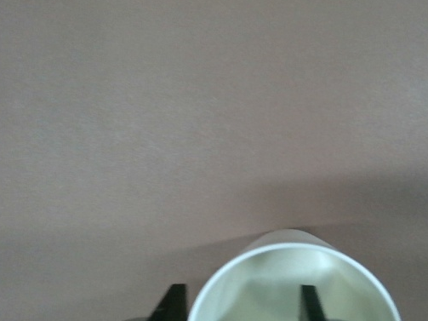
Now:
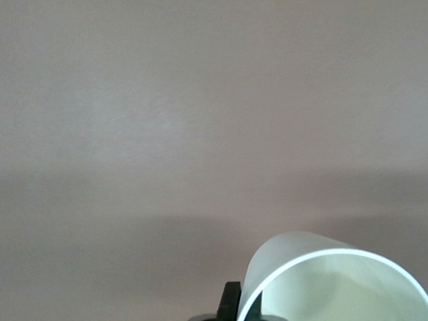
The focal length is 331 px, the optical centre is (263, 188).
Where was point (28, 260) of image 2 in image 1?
[29, 219]
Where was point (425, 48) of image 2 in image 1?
out of view
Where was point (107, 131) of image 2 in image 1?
[124, 0]
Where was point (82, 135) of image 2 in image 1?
[87, 13]
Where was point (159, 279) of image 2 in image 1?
[231, 218]
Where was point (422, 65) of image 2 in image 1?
out of view
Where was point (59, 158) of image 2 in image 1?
[58, 53]
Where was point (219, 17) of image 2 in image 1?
out of view
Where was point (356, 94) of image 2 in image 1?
out of view
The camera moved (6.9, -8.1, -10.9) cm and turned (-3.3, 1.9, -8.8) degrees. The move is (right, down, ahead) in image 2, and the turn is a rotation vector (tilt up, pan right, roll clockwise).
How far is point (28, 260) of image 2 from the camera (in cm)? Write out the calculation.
In image 1: (29, 219)
Lens distortion: small
With the camera's turn undone = (29, 219) rotated by (3.3, -1.9, 8.8) degrees = (12, 163)
Shift in y = 163 - 260 = -97 px
Pixels from centre = 163 - 188 = -25 px
Depth = (focal length * move down - pixels from centre * move ahead) / shift = (331 * (-8.1) - (-25) * (-10.9)) / (-97) = (-2681.1 - 272.5) / (-97) = -2953.6 / (-97) = 30.4 cm
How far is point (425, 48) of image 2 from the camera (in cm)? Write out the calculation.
In image 1: out of view, so can't triangulate
Estimated depth ~ 28.7 cm
